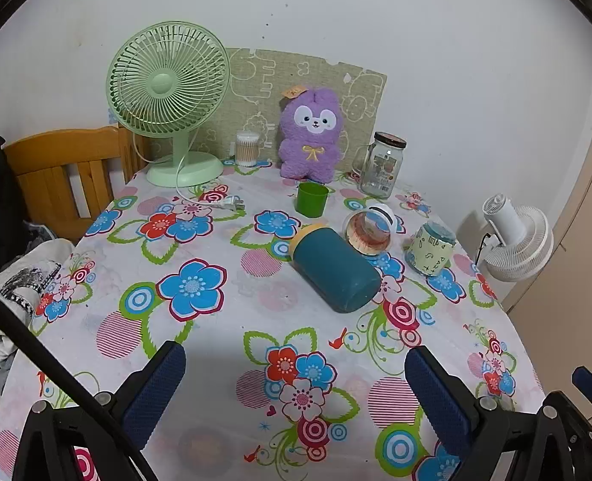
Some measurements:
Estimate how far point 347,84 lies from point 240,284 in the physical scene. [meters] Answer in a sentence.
I get 0.536 meters.
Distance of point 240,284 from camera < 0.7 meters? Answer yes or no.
Yes.
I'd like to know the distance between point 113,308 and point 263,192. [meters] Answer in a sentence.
It comes to 0.346 meters.
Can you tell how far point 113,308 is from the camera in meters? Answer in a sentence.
That's 0.243 meters.
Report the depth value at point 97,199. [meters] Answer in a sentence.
I'd say 0.604 meters.
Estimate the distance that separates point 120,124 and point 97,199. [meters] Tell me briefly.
Approximately 0.246 meters.
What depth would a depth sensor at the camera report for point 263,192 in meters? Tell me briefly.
Estimated at 0.507 meters.
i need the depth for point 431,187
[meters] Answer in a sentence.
The camera is 0.736 meters from point 431,187.
